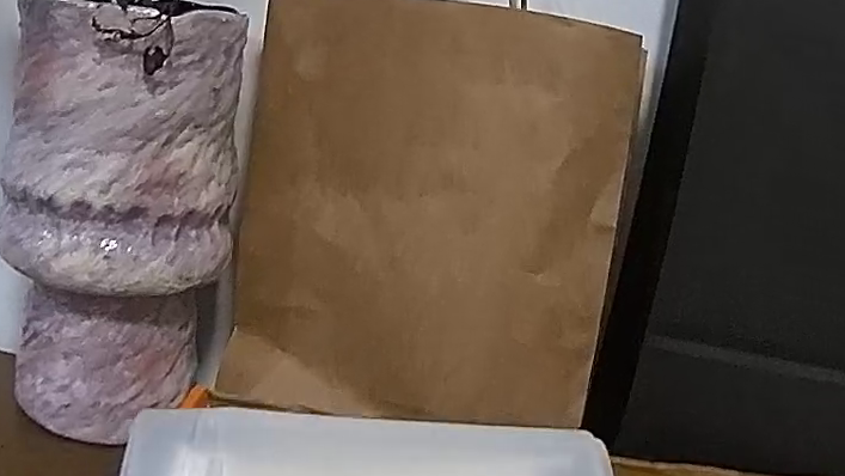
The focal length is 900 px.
The mottled pink vase seen at (x=118, y=166) measures 125 mm across.
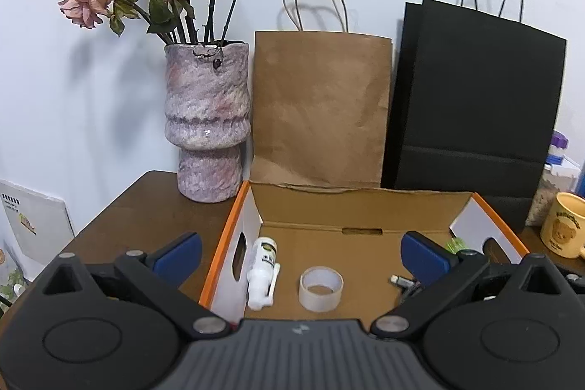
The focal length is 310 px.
The pink vase seen at (x=207, y=109) measures 123 mm across.
